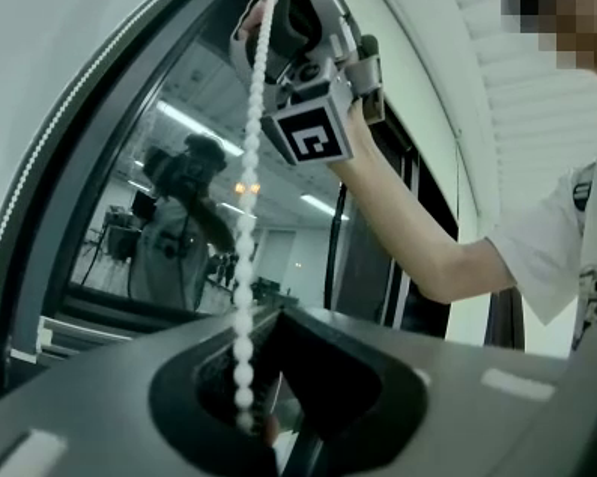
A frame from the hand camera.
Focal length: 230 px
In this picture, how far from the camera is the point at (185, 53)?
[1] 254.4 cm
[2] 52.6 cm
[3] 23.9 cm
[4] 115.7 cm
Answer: 3
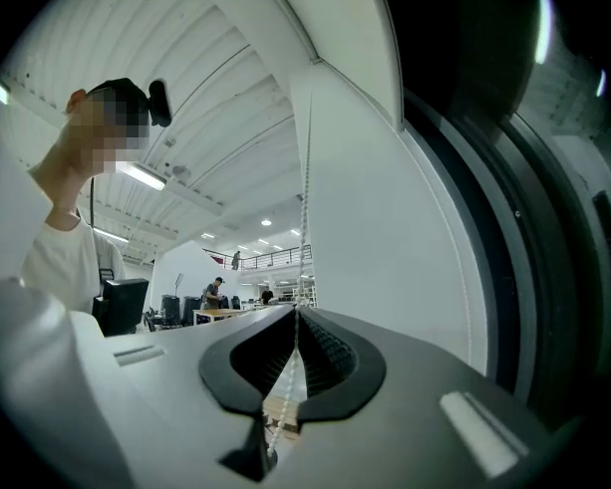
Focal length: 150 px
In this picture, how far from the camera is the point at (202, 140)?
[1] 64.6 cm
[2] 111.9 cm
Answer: 2
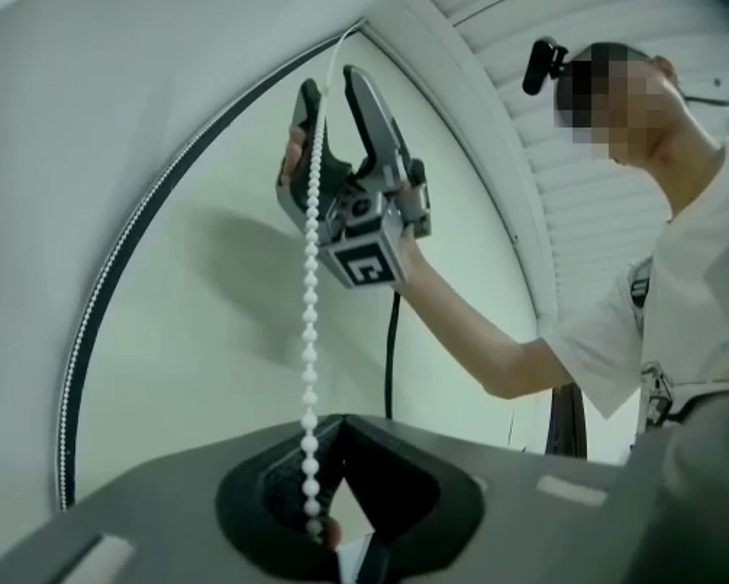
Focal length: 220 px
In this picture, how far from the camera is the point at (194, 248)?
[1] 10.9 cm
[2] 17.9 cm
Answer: 2
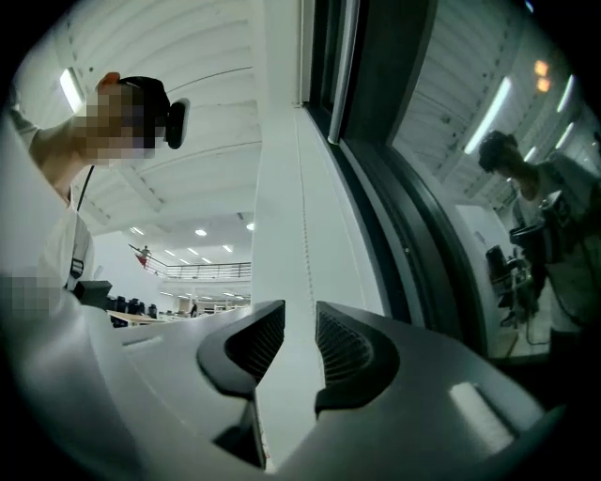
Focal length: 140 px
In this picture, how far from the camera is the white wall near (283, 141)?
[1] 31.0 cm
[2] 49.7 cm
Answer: 2
